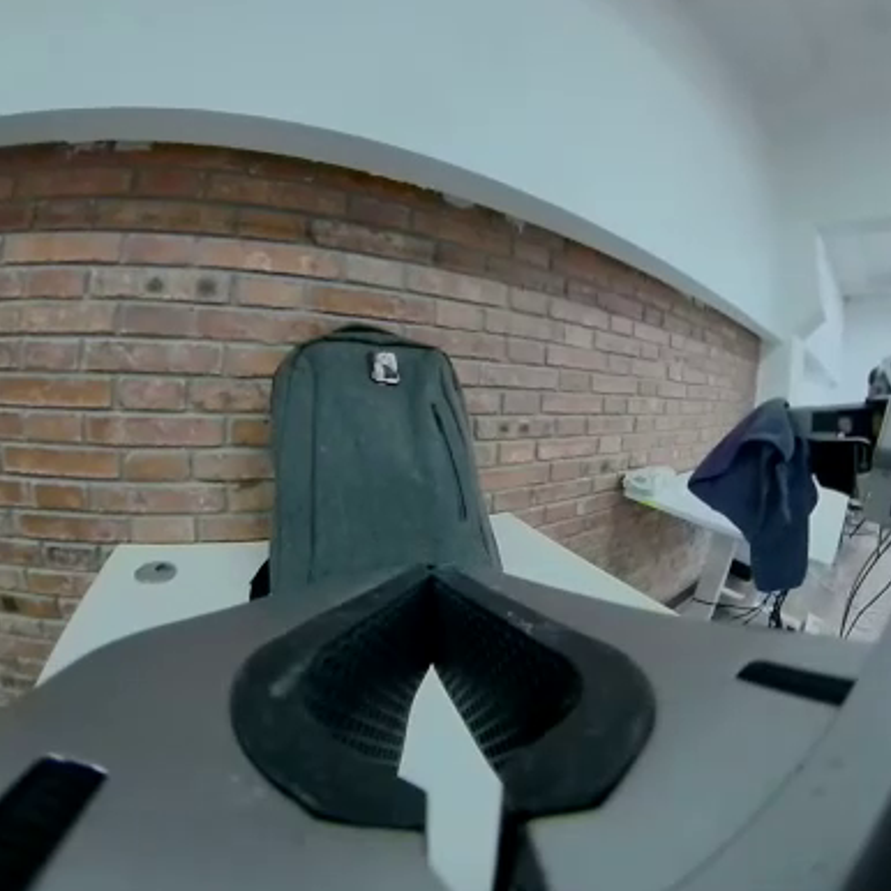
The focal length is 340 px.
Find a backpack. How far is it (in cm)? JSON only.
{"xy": [370, 474], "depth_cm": 39.5}
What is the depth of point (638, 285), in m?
0.917
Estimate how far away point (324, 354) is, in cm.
50.0
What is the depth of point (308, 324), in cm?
56.8
